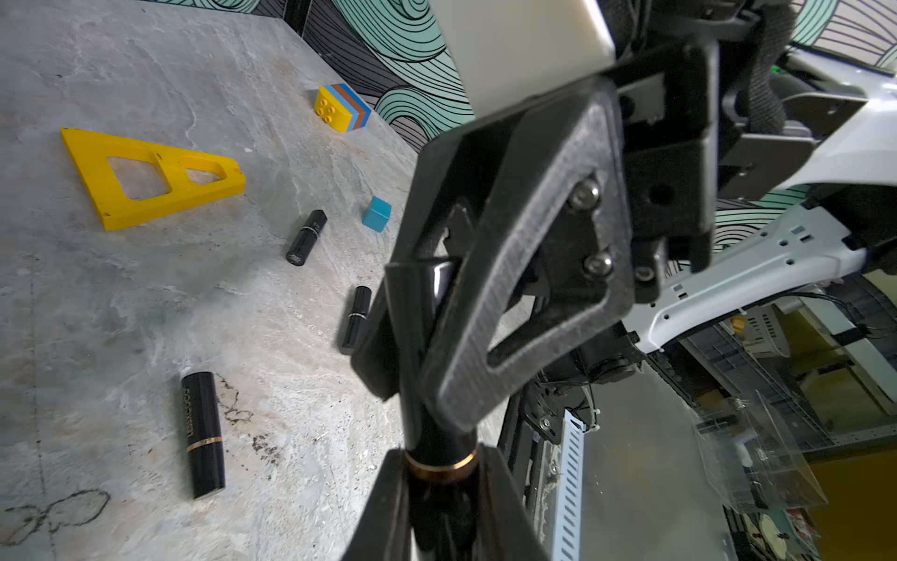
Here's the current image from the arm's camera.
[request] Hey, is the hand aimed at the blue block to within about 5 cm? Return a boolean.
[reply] false
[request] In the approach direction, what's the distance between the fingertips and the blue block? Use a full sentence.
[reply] Looking down the gripper's axis, the fingertips are behind the blue block by 37.3 cm.
